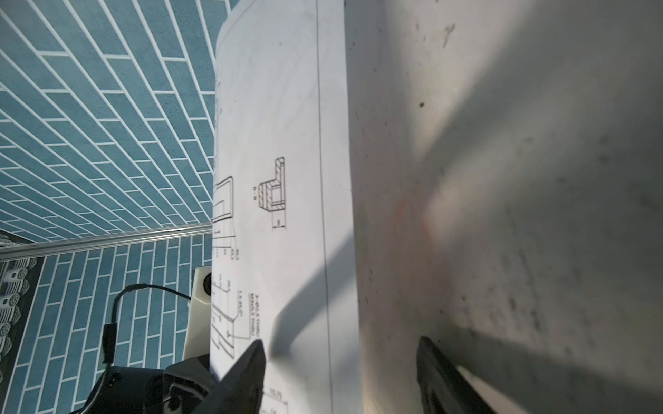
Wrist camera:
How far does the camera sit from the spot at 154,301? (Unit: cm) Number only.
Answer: 79.4
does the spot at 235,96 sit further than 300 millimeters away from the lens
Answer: no
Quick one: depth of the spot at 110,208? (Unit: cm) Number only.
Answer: 70.8
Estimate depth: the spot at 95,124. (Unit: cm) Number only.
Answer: 46.7
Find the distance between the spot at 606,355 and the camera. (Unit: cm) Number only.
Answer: 4.3
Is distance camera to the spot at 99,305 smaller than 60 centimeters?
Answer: no
